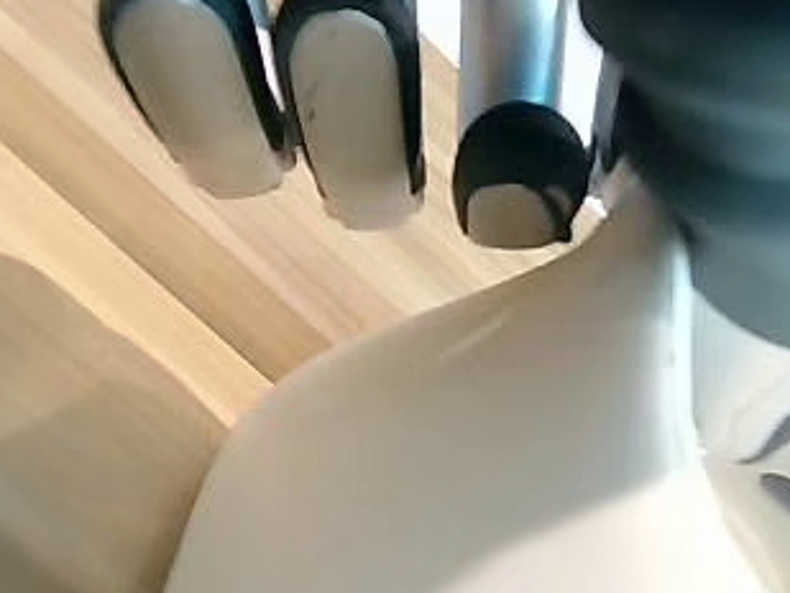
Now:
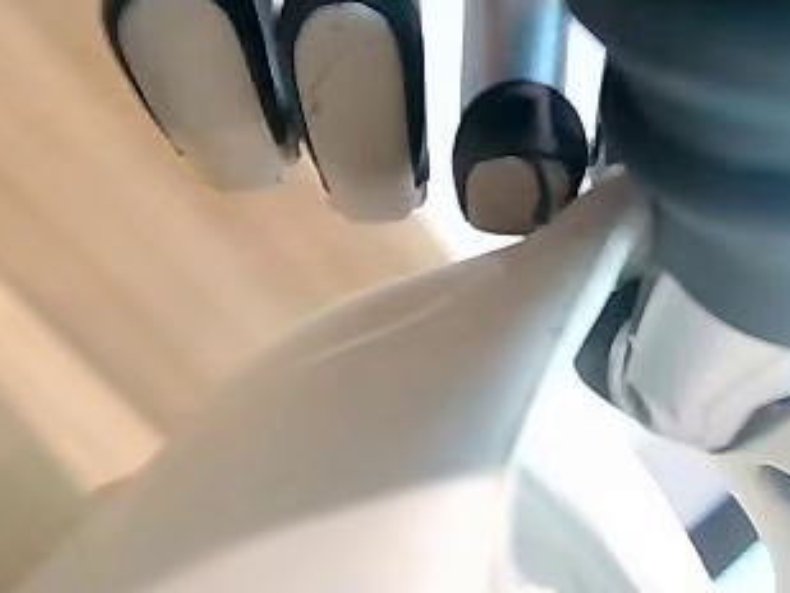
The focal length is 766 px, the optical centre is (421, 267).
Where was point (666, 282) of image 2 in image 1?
moved
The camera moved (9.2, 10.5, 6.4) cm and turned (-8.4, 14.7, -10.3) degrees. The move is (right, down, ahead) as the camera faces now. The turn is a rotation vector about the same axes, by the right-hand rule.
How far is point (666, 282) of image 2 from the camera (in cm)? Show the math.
Same point in image 1: it moved, so can't triangulate
Estimated depth: about 7.6 cm
